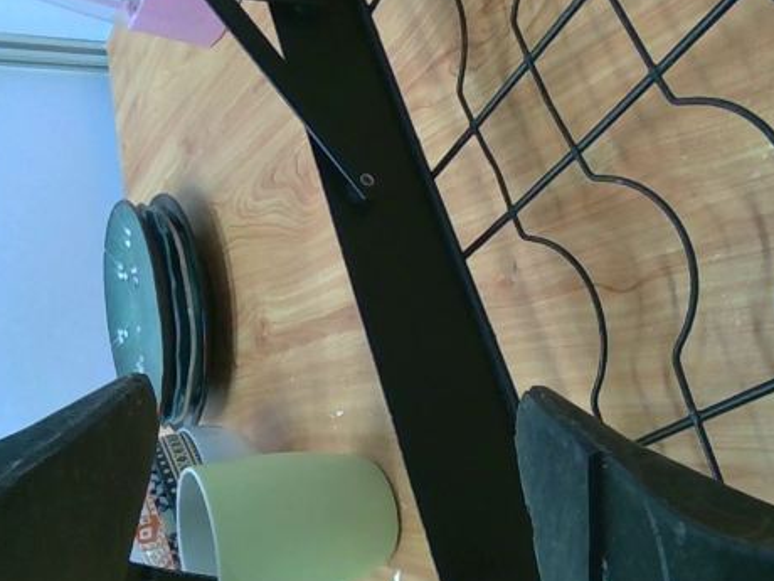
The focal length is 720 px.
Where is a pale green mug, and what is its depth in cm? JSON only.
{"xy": [288, 517], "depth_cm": 35.3}
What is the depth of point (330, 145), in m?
0.271
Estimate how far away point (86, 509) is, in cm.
11.2
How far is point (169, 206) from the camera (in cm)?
63.0
